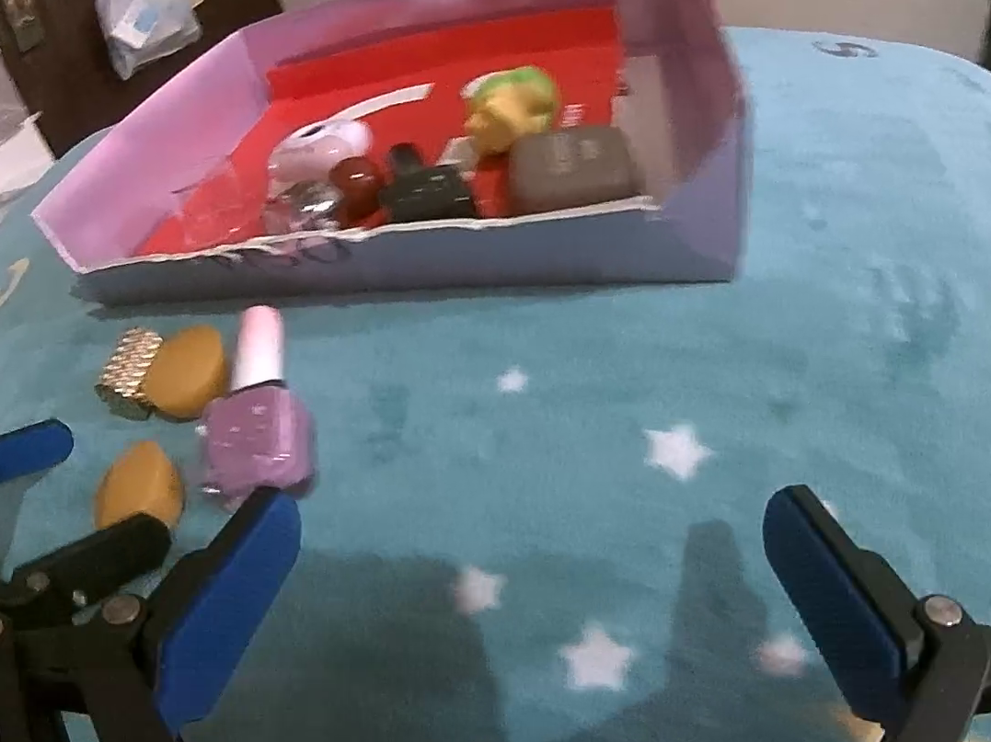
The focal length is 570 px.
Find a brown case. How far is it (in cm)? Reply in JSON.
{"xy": [576, 165], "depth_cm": 20.2}
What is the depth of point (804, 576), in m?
0.088
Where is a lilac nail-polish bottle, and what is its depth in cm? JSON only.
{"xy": [259, 428], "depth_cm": 15.0}
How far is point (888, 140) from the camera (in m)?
0.222
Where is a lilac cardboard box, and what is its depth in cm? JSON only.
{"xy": [684, 108], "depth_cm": 26.1}
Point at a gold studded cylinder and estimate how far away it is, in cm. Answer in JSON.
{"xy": [121, 386], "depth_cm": 17.5}
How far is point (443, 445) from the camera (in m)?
0.158
